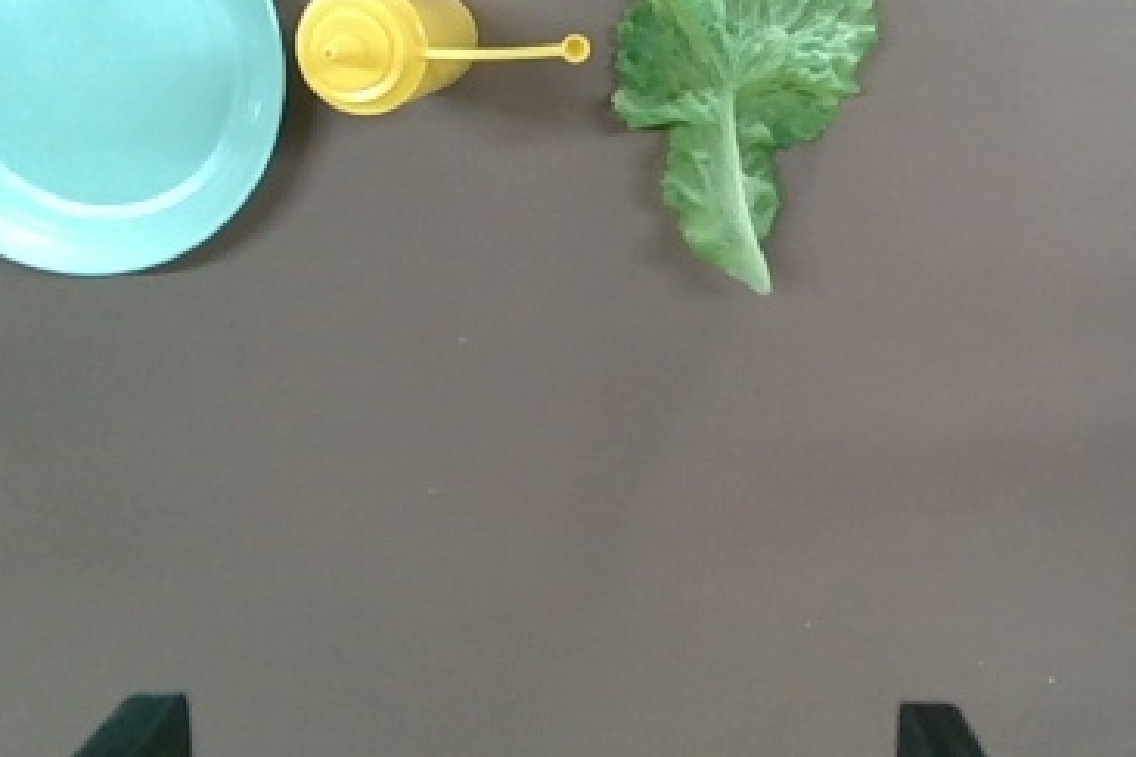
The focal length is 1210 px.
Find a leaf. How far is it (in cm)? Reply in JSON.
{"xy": [740, 48], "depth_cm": 54.8}
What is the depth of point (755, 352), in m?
0.603
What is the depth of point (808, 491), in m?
0.620
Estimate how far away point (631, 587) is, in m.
0.634
